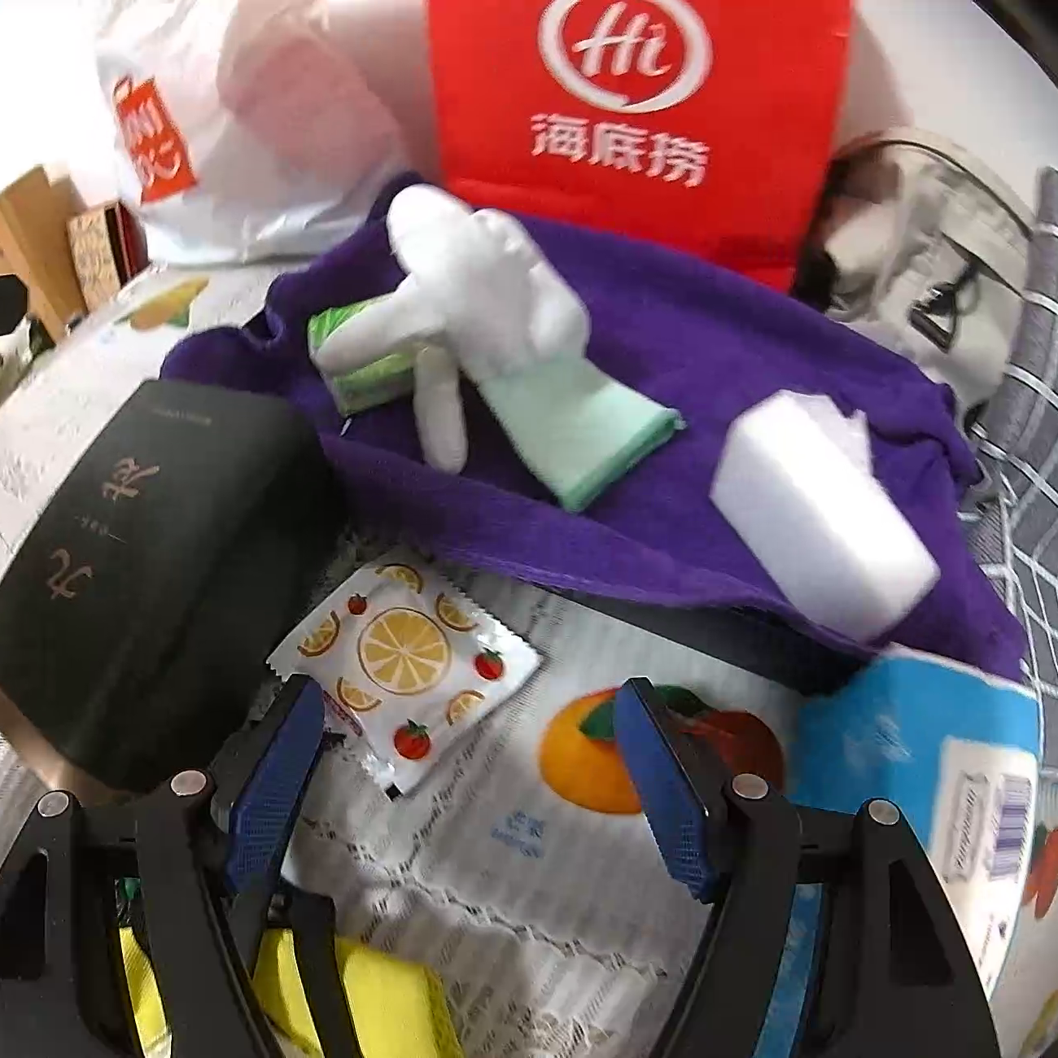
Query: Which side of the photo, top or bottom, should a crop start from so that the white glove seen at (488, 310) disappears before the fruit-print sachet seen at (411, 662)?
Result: top
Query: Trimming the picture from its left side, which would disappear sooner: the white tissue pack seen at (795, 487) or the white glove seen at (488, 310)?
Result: the white glove
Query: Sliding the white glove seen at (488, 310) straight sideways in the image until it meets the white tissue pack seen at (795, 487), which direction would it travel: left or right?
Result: right
